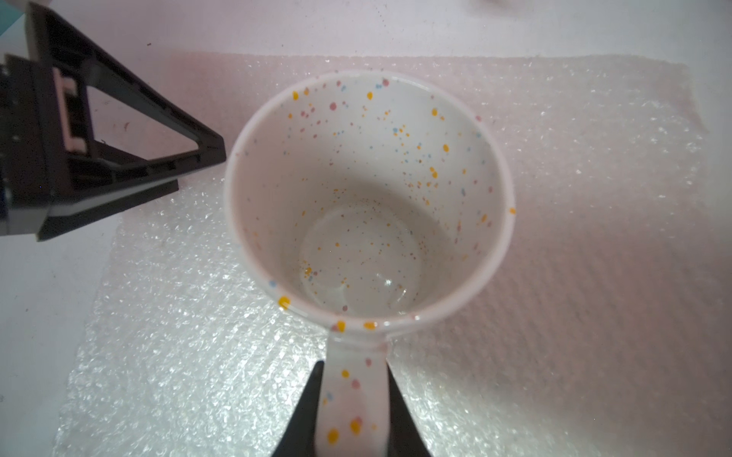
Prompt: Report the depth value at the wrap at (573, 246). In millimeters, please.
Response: Around 165 mm.

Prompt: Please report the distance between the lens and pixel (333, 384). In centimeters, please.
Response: Around 6.3 cm.

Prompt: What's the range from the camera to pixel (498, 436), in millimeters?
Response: Around 150 mm.

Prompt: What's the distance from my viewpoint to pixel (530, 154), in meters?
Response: Around 0.179 m.

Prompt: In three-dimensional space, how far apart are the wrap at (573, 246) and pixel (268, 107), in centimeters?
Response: Around 19.3 cm.

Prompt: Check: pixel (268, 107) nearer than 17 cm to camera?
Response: Yep.

